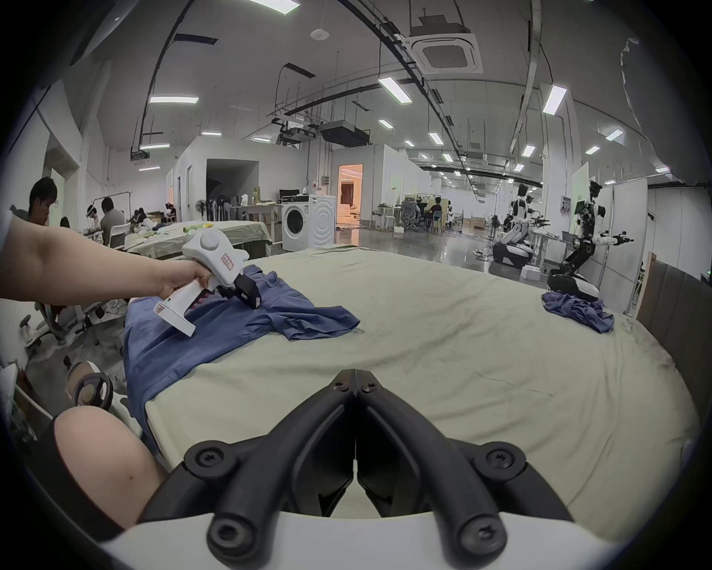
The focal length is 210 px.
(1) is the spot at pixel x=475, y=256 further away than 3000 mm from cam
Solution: yep
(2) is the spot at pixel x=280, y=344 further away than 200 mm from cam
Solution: yep
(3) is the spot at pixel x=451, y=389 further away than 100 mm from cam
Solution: yep
